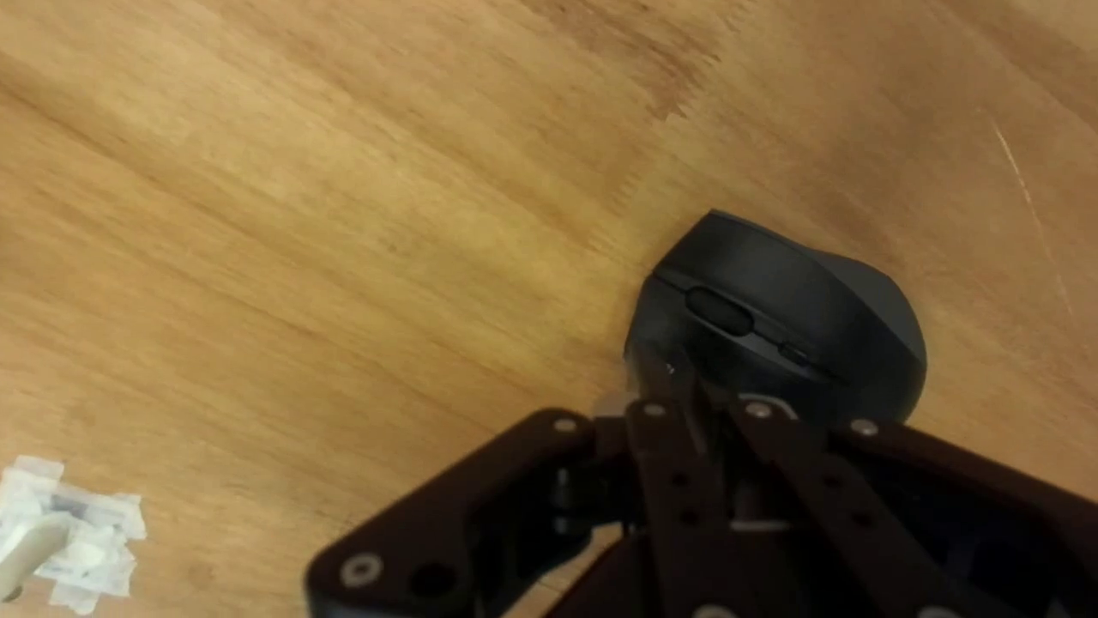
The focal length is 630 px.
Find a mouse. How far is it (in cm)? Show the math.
Pixel: (787, 320)
Edges: (645, 279), (926, 367)
Size in pixels = √((926 − 645)² + (367 − 279)²) = 294 px
Actual size ≈ 9.2 cm
Distance = focal length × actual size / size in pixels = 630 × 9.2 / 294 = 19.7 cm
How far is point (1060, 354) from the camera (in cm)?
23.3
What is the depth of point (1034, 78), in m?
0.209
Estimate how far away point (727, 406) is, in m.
0.132
